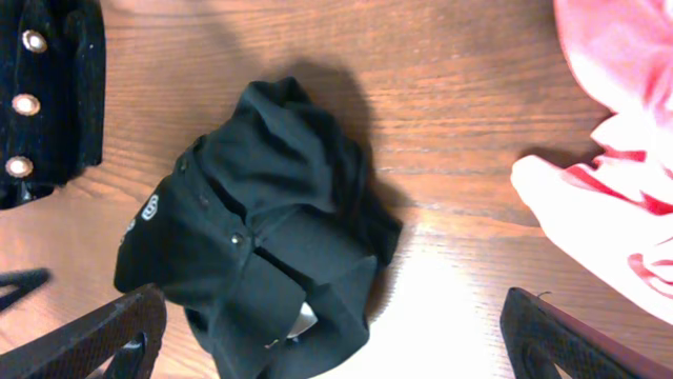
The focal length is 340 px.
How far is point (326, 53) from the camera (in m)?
0.294
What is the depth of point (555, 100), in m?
0.226
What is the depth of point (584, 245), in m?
0.212
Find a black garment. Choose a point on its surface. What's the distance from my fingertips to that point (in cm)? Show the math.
Where the fingertips would meet: pixel (332, 313), depth ≈ 9.5 cm
Black garment: pixel (263, 235), depth ≈ 25.3 cm
Forward = object depth - fingertip depth = 25.3 - 9.5 = 15.8 cm
Right of the fingertips ≈ -5.2 cm
Down from the fingertips ≈ 0.0 cm
Straight-line distance = √(forward² + right² + down²) = √(15.8² + (-5.2)² + 0.0²) = 16.6 cm
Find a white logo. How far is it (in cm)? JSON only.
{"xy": [150, 210], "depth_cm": 29.4}
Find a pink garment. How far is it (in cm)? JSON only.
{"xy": [602, 206], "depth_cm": 19.5}
